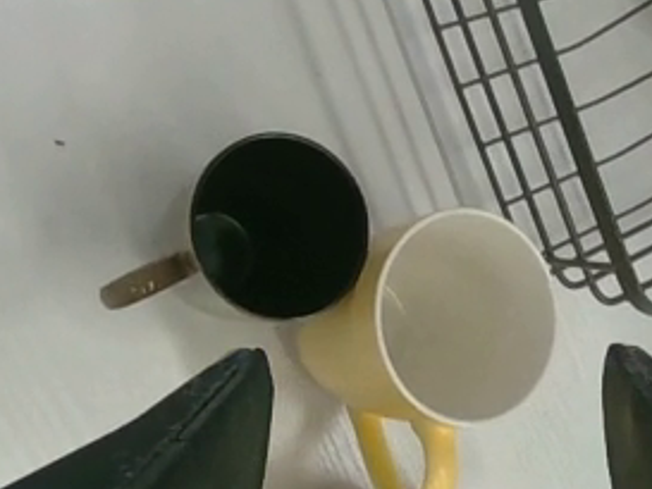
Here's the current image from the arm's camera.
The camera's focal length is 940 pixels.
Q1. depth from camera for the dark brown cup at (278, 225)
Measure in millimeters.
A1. 390 mm

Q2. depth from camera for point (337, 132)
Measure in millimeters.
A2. 438 mm

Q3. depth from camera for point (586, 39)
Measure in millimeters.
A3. 497 mm

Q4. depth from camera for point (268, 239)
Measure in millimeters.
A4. 399 mm

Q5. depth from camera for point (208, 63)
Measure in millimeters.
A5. 416 mm

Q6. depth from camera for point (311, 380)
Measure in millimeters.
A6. 418 mm

